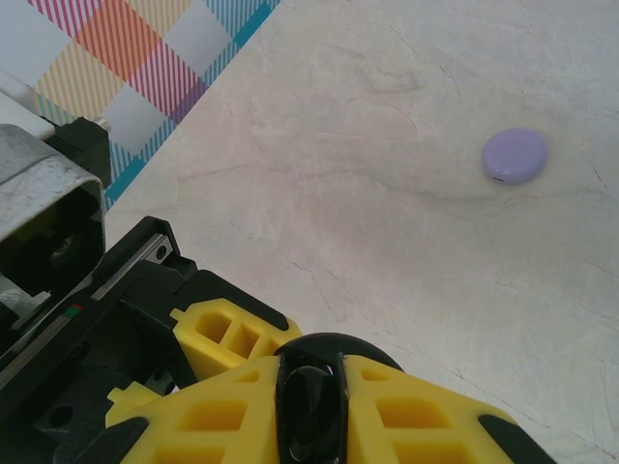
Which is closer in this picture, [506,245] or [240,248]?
[506,245]

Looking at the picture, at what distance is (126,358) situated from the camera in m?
0.134

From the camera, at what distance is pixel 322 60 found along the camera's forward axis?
0.503 m

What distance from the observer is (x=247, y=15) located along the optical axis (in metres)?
0.646

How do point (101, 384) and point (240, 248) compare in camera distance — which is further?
point (240, 248)

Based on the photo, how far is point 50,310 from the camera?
4.76 inches

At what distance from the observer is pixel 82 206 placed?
0.301ft

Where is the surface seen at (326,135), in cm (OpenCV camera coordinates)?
(2.5, -11.5, 45.0)

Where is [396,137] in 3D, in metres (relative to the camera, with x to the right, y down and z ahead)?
(0.097, -0.102, 0.403)

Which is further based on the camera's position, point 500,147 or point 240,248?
point 240,248

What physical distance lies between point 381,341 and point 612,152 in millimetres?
242

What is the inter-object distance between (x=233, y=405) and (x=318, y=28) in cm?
56.3

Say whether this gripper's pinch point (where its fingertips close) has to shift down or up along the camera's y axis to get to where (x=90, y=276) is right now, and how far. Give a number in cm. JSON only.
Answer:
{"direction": "up", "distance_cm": 2.0}

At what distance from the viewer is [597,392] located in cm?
25.2

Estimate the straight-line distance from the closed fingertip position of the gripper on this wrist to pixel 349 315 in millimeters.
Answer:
267

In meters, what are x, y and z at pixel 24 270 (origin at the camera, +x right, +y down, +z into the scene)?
(-0.079, 0.010, 0.106)

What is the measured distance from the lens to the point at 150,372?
0.487ft

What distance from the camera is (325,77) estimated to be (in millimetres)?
488

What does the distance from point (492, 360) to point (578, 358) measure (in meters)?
0.055

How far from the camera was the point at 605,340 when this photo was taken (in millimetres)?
260

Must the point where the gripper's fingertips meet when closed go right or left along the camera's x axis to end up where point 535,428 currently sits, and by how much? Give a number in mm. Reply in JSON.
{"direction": "right", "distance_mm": 158}

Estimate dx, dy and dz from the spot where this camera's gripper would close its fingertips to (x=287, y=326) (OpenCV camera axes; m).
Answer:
(-0.008, -0.002, 0.041)

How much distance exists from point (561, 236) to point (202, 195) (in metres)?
0.406

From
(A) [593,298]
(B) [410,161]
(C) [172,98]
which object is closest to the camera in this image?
(A) [593,298]

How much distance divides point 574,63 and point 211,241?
0.419 meters

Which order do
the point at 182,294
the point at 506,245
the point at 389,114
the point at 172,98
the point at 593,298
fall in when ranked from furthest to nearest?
the point at 172,98, the point at 389,114, the point at 506,245, the point at 593,298, the point at 182,294

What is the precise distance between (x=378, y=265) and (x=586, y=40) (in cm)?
28.1
